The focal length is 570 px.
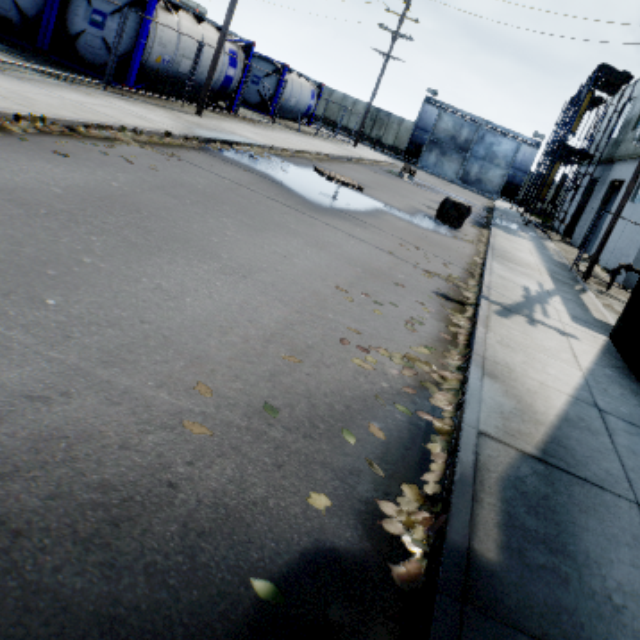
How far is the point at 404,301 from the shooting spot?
792 centimetres

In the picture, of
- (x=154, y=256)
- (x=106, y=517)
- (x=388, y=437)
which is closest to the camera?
(x=106, y=517)

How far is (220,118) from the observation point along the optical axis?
2032 cm

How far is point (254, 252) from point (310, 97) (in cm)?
3166

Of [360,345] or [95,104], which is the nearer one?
[360,345]

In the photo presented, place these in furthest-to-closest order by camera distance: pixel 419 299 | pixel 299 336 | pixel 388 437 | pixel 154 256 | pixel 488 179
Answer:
pixel 488 179 > pixel 419 299 > pixel 154 256 > pixel 299 336 > pixel 388 437

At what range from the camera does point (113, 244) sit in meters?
6.09

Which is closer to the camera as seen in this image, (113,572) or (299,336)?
(113,572)

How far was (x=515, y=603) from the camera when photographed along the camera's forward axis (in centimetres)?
284

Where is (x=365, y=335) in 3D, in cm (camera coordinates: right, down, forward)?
(51, 15, 616)

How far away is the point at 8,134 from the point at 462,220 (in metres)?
12.9

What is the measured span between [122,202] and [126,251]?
1.76 metres

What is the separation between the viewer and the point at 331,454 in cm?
390

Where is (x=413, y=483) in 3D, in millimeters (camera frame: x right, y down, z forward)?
(649, 1089, 3894)

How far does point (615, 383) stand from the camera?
710cm

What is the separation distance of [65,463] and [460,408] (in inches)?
120

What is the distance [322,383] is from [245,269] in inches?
96.7

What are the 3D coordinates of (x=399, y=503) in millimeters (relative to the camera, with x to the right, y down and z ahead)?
(512, 1124, 3613)

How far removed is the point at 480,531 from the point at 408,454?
99cm

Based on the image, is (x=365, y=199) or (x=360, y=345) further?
(x=365, y=199)

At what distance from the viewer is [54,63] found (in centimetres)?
1698

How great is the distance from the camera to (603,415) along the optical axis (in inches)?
228

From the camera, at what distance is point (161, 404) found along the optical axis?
3813mm
